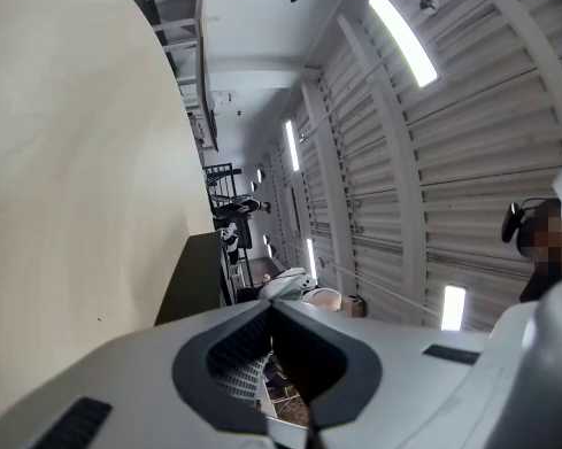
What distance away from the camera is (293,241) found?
195.43 inches

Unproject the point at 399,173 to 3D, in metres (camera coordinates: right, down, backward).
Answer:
(1.376, -0.563, -1.757)

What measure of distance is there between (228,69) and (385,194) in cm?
344.4

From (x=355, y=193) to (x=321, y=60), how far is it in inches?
107.56

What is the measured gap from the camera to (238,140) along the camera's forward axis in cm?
459.6

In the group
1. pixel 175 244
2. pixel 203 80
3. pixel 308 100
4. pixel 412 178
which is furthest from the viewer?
pixel 308 100

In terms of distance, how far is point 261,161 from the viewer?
16.890 ft

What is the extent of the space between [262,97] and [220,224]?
3.728 m

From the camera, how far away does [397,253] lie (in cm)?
235.2

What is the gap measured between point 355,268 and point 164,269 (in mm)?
3724

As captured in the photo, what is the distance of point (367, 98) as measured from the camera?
2.084 metres

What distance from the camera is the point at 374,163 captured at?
2407mm

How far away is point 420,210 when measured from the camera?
1.788 metres

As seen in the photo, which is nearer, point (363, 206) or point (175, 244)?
point (175, 244)

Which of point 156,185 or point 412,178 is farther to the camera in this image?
point 412,178

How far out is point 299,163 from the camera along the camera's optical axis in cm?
382.4

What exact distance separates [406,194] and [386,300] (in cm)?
192.2

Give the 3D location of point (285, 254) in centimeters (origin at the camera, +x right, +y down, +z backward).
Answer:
(14.3, 88.1, -506.1)

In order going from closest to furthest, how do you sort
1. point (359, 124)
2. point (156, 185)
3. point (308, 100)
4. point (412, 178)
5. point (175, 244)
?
1. point (156, 185)
2. point (175, 244)
3. point (412, 178)
4. point (359, 124)
5. point (308, 100)

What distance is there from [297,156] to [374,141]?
1.802 meters

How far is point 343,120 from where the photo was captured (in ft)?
8.995

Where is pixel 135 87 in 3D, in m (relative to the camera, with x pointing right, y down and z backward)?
(-0.201, -0.190, -0.150)

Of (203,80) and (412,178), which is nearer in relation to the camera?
(203,80)
